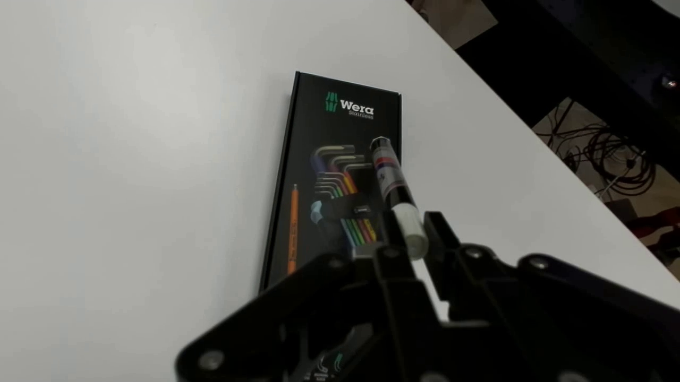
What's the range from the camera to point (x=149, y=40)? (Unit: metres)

0.348

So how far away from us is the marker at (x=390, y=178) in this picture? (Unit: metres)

0.214

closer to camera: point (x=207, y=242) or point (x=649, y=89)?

point (x=207, y=242)

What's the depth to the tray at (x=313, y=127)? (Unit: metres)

0.314

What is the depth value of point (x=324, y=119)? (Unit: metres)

0.320

